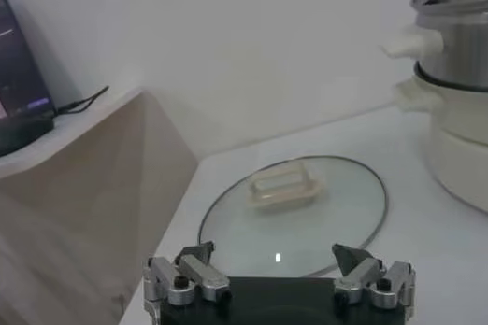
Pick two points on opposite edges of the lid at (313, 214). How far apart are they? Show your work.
True size: about 27.7 cm
Opposite edges: (199, 240), (387, 198)
Size in the image = sqrt((387 - 199)^2 + (240 - 198)^2) = 193 px
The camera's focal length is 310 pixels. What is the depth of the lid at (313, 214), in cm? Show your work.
Depth = focal length * true size / size in the image = 310 * 27.7 / 193 = 44.5 cm
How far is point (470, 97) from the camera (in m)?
0.28
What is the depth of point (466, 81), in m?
0.28
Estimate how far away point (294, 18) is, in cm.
57.7
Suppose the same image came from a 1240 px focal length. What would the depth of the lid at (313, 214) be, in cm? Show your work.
Depth = focal length * true size / size in the image = 1240 * 27.7 / 193 = 178.0 cm
